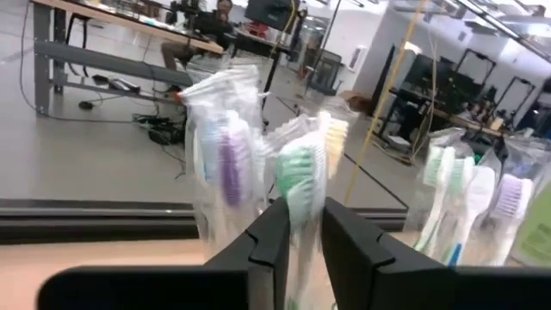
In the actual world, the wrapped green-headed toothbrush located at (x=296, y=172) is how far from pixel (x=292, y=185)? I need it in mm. 5
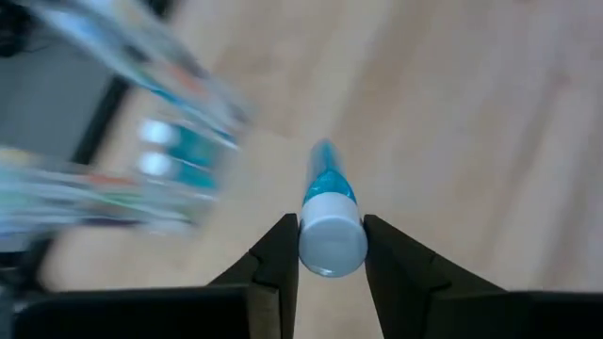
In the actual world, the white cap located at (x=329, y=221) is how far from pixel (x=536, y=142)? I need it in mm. 289
